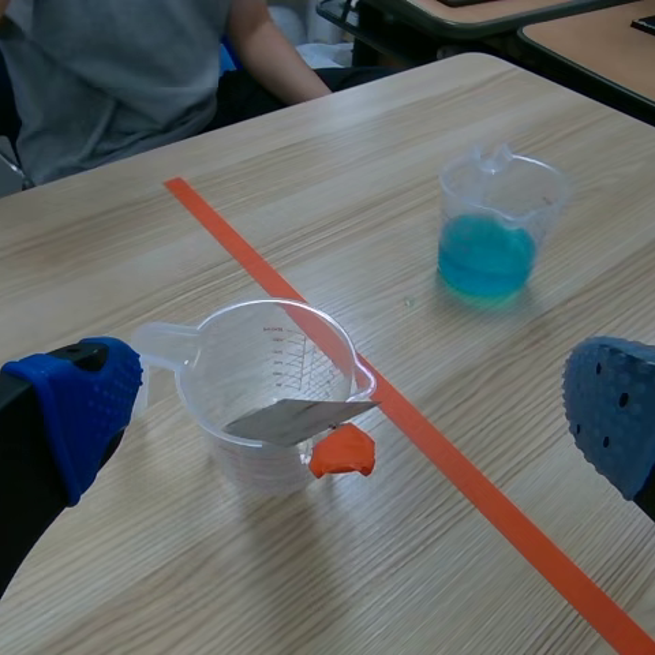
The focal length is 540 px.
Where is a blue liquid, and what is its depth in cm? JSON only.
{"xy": [486, 258], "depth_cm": 40.4}
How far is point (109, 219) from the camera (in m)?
0.491
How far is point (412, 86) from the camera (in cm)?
69.3
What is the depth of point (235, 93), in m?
0.952
